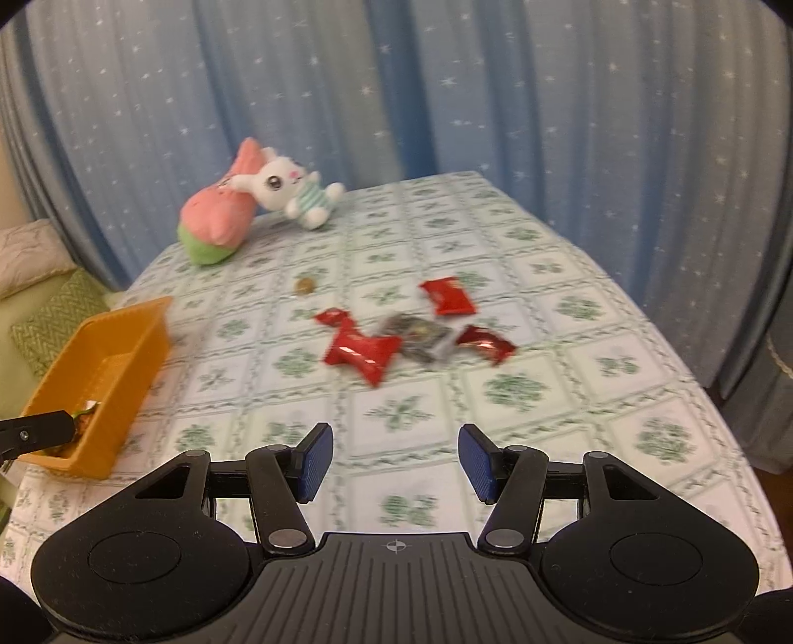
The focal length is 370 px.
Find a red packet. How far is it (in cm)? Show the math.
Location: (491, 345)
Edges: (463, 332), (508, 356)
Span in the image = √((508 - 463)² + (356 - 332)²) = 51 px
Actual span ≈ 4.9 cm
Distance from the camera = focal length × actual span / span in the image = 370 × 4.9 / 51 = 35.5 cm
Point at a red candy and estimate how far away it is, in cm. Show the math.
Location: (447, 294)
Edges: (435, 306), (463, 289)
Span in the image = √((463 - 435)² + (306 - 289)²) = 33 px
Actual span ≈ 3.5 cm
Distance from the camera = focal length × actual span / span in the image = 370 × 3.5 / 33 = 39.2 cm
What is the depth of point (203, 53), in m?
0.680
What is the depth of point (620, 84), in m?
0.555
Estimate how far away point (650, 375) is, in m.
0.277
